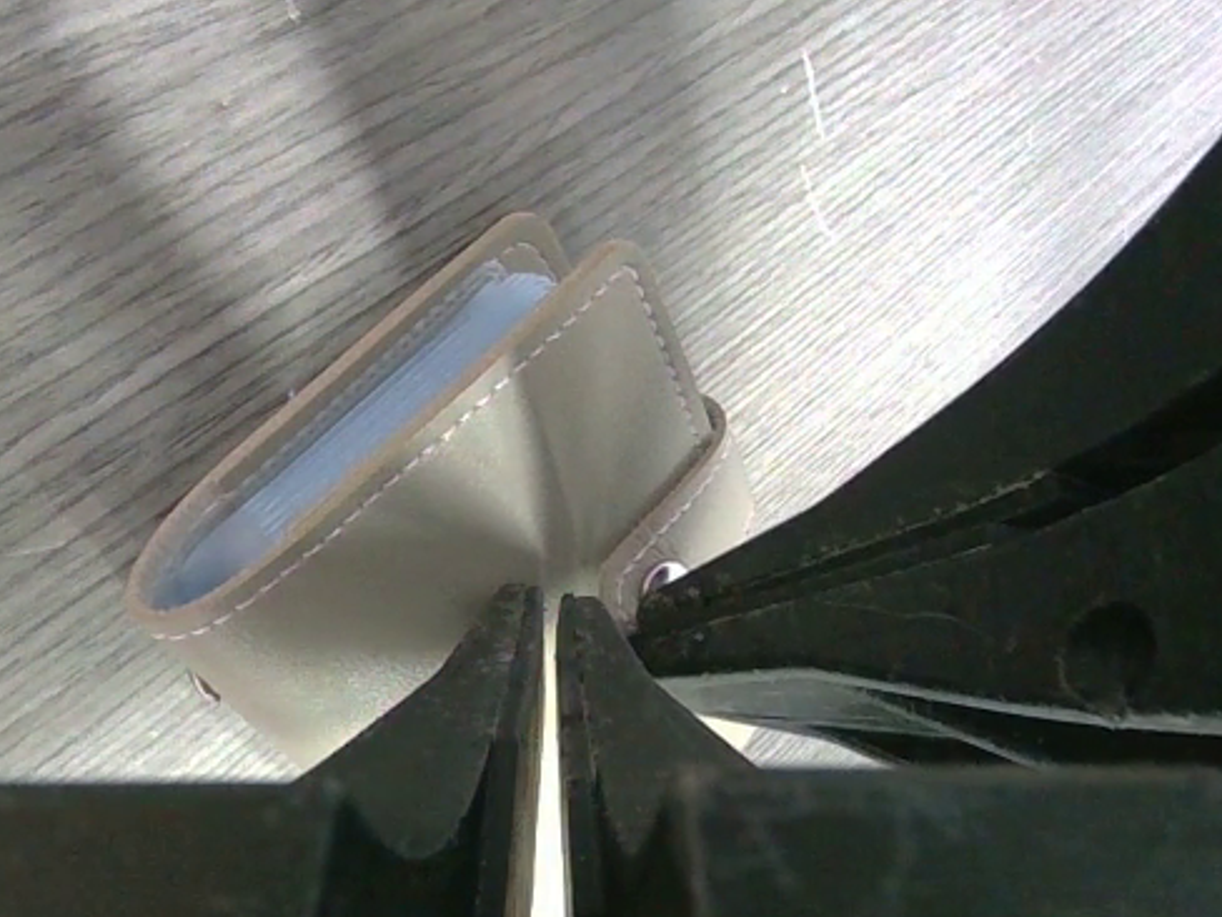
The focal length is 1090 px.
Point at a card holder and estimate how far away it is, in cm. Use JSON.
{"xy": [497, 452], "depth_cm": 13.5}
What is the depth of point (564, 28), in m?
0.15
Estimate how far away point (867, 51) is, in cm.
18.9
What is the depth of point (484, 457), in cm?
13.4
